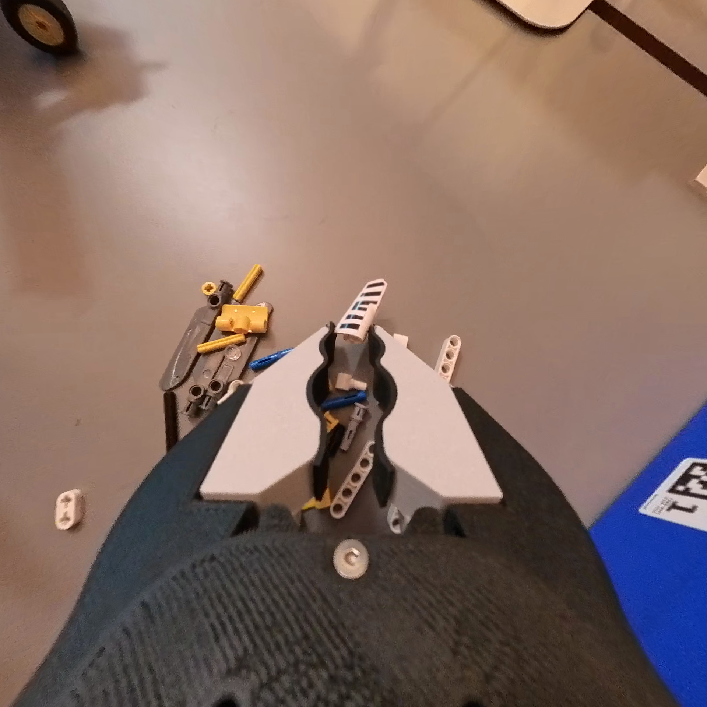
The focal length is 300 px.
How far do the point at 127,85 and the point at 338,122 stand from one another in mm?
131

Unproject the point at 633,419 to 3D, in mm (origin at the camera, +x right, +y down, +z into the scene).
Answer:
(159, 37, 169)

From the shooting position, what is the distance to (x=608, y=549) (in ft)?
0.446

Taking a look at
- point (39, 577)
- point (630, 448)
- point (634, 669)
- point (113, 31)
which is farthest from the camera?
point (113, 31)

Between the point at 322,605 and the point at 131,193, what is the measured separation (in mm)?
217

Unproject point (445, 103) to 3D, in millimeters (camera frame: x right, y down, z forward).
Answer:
(63, -171, 203)

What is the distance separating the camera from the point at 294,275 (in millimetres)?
169

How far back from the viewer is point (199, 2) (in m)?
0.201

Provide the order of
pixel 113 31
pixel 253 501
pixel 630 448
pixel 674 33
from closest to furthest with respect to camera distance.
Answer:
pixel 253 501 < pixel 630 448 < pixel 113 31 < pixel 674 33

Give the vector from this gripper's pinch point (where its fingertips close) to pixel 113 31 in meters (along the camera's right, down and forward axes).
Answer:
(-0.154, -0.192, 0.038)

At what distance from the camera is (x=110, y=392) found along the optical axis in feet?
0.482

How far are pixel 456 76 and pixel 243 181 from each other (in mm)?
169

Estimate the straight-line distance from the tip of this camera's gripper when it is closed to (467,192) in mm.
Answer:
121

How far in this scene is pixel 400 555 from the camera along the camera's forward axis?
5.0 centimetres

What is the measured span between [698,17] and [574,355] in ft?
1.065

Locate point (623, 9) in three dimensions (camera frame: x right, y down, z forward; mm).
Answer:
(216, -276, 237)

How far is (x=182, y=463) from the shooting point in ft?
0.228

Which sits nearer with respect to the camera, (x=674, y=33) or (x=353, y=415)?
(x=353, y=415)

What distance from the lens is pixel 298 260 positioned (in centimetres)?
17.1

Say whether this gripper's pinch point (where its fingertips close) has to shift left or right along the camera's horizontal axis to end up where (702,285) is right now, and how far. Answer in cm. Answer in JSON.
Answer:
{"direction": "right", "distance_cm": 22.5}

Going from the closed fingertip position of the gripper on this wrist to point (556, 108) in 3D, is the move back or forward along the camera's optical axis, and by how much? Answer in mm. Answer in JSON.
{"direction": "forward", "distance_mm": 58}

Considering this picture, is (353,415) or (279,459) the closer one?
(279,459)

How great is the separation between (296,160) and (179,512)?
0.196 meters

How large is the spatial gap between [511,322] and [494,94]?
0.551 feet

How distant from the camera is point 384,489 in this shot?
7.7 cm

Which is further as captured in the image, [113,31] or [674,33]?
[674,33]

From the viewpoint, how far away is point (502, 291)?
0.178m
